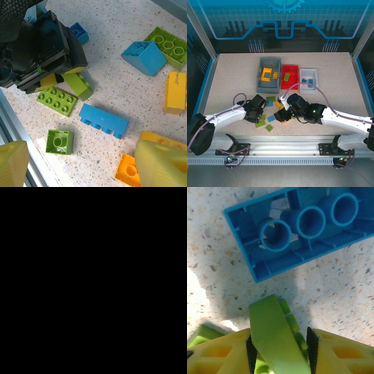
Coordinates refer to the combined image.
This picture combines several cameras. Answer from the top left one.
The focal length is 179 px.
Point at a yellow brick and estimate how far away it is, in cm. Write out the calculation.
Pixel: (176, 92)
Endpoints: (175, 114), (179, 71)
Size in the image = sqrt((179 - 175)**2 + (114 - 71)**2) = 43 px
Actual size ~ 5.4 cm
Depth = focal length * actual size / size in the image = 179 * 5.4 / 43 = 22.5 cm
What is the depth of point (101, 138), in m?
0.25
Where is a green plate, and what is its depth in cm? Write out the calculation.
Pixel: (55, 100)
Endpoints: (52, 108), (61, 89)
Size in the image = sqrt((61 - 52)**2 + (108 - 89)**2) = 21 px
Actual size ~ 3.3 cm
Depth = focal length * actual size / size in the image = 179 * 3.3 / 21 = 28.1 cm
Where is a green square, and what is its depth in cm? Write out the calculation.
Pixel: (59, 141)
Endpoints: (46, 141), (72, 143)
Size in the image = sqrt((72 - 46)**2 + (143 - 141)**2) = 26 px
Actual size ~ 3.7 cm
Depth = focal length * actual size / size in the image = 179 * 3.7 / 26 = 25.5 cm
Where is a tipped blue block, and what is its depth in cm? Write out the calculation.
Pixel: (144, 57)
Endpoints: (135, 67), (156, 45)
Size in the image = sqrt((156 - 135)**2 + (67 - 45)**2) = 30 px
Actual size ~ 4.3 cm
Depth = focal length * actual size / size in the image = 179 * 4.3 / 30 = 25.7 cm
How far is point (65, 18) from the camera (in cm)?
35.5
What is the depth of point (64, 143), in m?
0.25
